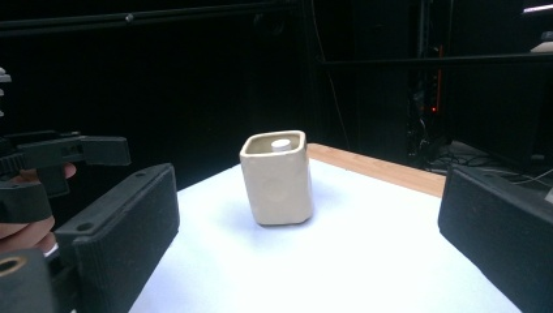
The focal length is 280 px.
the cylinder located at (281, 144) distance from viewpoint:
38.6 cm
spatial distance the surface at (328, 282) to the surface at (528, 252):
24.5 cm
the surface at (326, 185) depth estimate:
47.1 cm
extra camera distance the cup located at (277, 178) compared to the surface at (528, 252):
28.1 cm
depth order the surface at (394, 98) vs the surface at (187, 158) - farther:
the surface at (394, 98)
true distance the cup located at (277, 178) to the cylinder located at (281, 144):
5.7 cm
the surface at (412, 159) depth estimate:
171.7 cm
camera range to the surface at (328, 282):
28.9 cm
